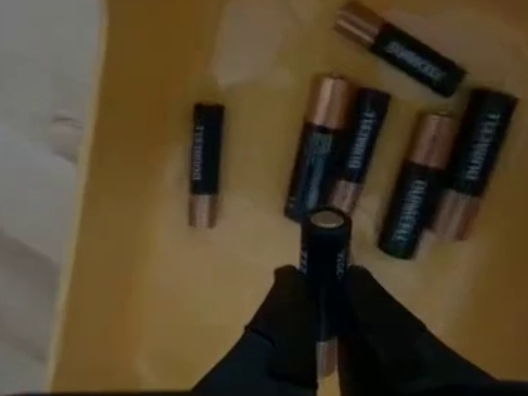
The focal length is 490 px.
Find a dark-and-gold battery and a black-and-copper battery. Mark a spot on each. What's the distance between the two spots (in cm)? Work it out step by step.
Dark-and-gold battery: at (208, 111), depth: about 16.0 cm
Black-and-copper battery: at (362, 25), depth: about 14.6 cm
Gap in the image plane: about 5.4 cm
Depth gap = 16.0 - 14.6 = 1.4 cm
Distance = sqrt(gap in the image plane^2 + depth gap^2) = sqrt(5.4^2 + 1.4^2) = 5.6 cm
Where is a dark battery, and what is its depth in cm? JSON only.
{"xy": [373, 101], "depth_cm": 15.1}
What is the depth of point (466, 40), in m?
0.150
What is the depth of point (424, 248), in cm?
17.2
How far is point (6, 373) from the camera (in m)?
0.216
